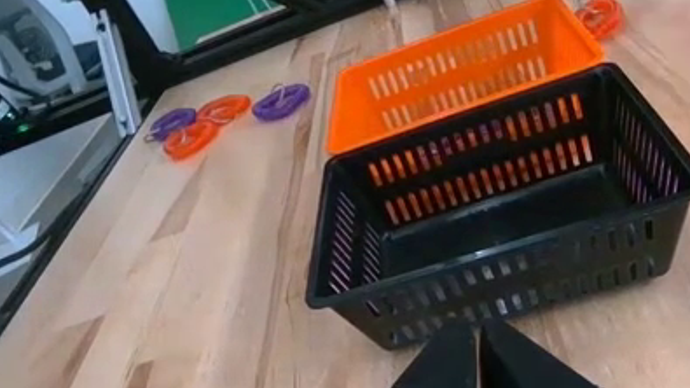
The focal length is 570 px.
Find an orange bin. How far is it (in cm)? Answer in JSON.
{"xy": [521, 48], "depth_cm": 37.7}
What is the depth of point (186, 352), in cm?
30.9
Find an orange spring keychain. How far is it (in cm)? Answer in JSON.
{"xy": [187, 142], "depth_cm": 53.6}
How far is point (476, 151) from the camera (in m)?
0.30
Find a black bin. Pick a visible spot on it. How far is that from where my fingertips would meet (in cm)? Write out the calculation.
Where the fingertips would meet: at (479, 340), depth ~ 10.9 cm
Black bin: at (498, 214), depth ~ 30.4 cm
Ahead = object depth - fingertip depth = 30.4 - 10.9 = 19.5 cm
Right of the fingertips ~ 2.9 cm
Down from the fingertips ~ -3.4 cm
Total distance = sqrt(ahead**2 + right**2 + down**2) = sqrt(19.5**2 + 2.9**2 + (-3.4)**2) = 20.0 cm
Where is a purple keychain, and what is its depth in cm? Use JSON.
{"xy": [285, 100], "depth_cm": 53.0}
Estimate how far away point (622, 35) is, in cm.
40.9
